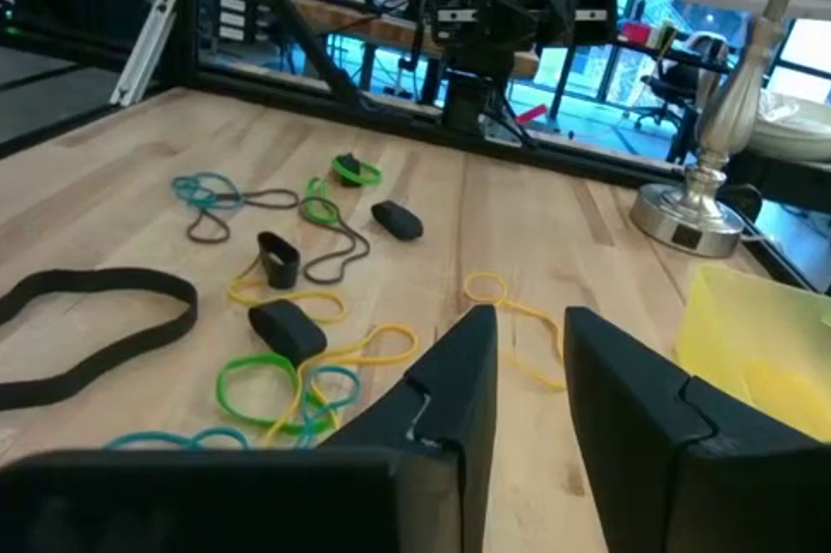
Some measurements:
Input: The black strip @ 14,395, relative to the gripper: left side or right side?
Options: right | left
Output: left
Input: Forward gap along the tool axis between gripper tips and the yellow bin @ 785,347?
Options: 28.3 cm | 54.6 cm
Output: 28.3 cm
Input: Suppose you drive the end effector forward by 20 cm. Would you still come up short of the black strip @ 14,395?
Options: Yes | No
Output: No
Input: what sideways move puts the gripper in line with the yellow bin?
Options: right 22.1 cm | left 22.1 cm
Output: right 22.1 cm
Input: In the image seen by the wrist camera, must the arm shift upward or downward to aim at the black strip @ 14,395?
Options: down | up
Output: down
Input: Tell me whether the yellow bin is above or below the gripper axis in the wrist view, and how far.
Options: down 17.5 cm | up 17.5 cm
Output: down 17.5 cm
